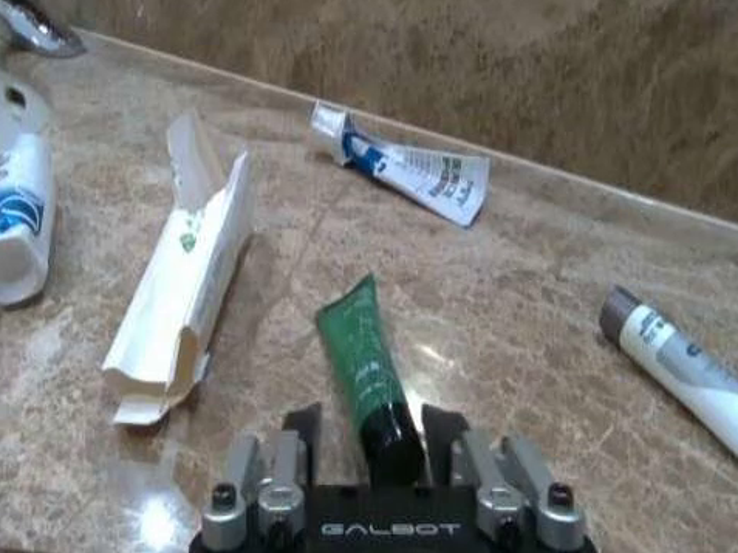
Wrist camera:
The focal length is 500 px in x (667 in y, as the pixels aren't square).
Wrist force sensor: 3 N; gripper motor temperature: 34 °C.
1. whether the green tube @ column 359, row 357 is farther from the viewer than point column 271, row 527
Yes
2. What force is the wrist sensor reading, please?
It reads 3 N.
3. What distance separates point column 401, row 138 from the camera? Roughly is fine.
Approximately 46 cm.
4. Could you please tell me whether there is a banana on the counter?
No, there is no banana on the counter.
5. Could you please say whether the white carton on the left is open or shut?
The white carton is open.
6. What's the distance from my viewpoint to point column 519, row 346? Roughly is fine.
Roughly 28 cm.
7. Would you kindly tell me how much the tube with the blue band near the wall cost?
Sorry, I can't tell from the photo.
